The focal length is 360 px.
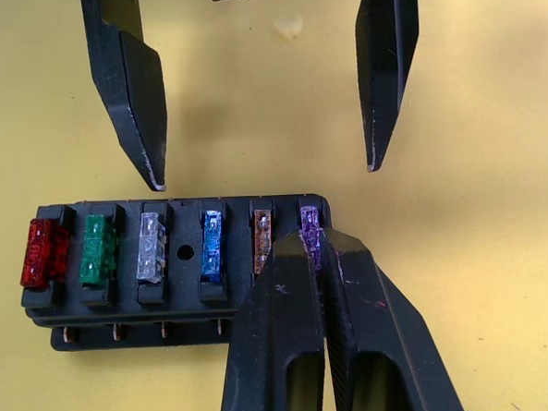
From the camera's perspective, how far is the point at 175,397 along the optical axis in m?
0.116

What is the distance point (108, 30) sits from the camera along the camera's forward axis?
0.349ft

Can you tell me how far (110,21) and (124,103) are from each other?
24 mm

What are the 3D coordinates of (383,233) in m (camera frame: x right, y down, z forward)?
(0.039, 0.010, 0.130)

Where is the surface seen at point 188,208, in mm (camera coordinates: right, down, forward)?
(-25, 1, 109)

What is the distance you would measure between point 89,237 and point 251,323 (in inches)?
2.39

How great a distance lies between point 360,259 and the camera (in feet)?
0.247

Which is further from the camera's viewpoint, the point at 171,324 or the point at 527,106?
the point at 527,106

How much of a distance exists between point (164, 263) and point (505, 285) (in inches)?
4.39

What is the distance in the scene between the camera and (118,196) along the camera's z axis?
0.135 meters

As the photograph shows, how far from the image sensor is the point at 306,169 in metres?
0.140

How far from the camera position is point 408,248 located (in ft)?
0.420

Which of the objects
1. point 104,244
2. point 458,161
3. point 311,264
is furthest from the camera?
point 458,161

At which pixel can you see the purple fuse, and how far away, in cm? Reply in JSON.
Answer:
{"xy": [309, 221], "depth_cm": 11.3}

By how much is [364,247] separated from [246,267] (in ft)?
0.117

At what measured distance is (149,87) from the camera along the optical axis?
0.397 feet

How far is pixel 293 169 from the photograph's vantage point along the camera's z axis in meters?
0.140
